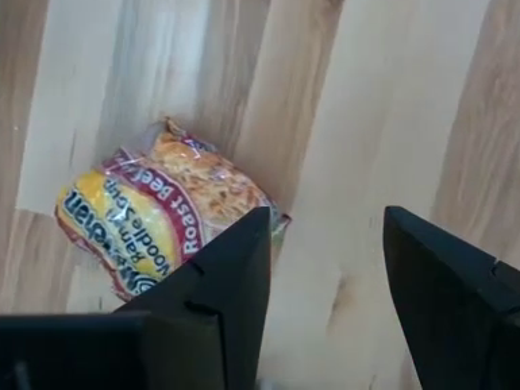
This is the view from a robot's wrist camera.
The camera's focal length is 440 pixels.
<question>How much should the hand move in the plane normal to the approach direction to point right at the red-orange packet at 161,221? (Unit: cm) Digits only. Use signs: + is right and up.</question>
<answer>(-7.9, -6.3)</answer>
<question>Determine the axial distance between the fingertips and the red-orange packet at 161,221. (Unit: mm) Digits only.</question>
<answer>115</answer>
